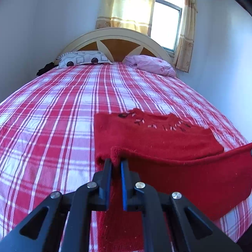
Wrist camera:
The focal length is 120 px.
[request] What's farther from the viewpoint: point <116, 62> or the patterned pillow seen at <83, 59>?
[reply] Point <116, 62>
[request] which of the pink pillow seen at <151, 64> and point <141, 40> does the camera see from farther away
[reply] Point <141, 40>
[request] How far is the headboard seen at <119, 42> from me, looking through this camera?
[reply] 135 centimeters
